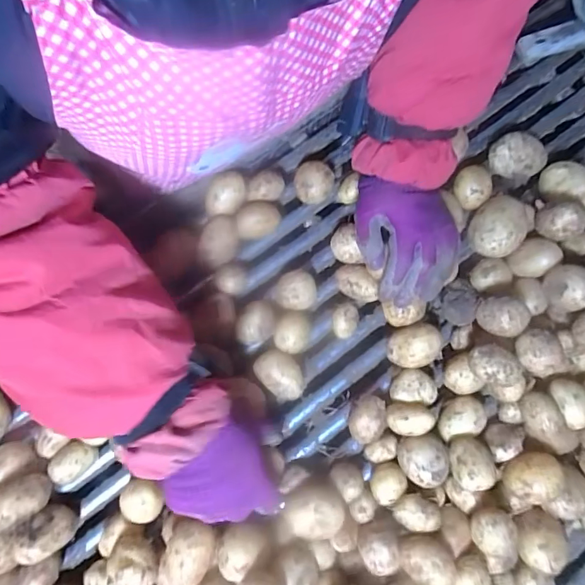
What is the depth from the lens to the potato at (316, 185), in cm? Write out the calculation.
Edge pixels: (314, 160), (314, 204)
Real size across the line of sight ~ 5.3 cm
Apparent size = 204 - 160 = 44 px
Focal length ~ 440 px
Depth = focal length * real size / apparent size = 440 * 5.3 / 44 = 53.0 cm
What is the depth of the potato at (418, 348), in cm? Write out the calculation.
Edge pixels: (386, 345), (442, 345)
Real size across the line of sight ~ 6.0 cm
Apparent size = 442 - 386 = 56 px
Depth = focal length * real size / apparent size = 440 * 6.0 / 56 = 47.1 cm
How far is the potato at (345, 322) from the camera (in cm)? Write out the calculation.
Edge pixels: (346, 301), (346, 338)
Real size across the line of sight ~ 4.1 cm
Apparent size = 338 - 301 = 37 px
Depth = focal length * real size / apparent size = 440 * 4.1 / 37 = 48.8 cm
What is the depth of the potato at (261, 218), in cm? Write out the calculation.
Edge pixels: (235, 219), (281, 219)
Real size across the line of sight ~ 5.3 cm
Apparent size = 281 - 235 = 46 px
Depth = focal length * real size / apparent size = 440 * 5.3 / 46 = 50.7 cm
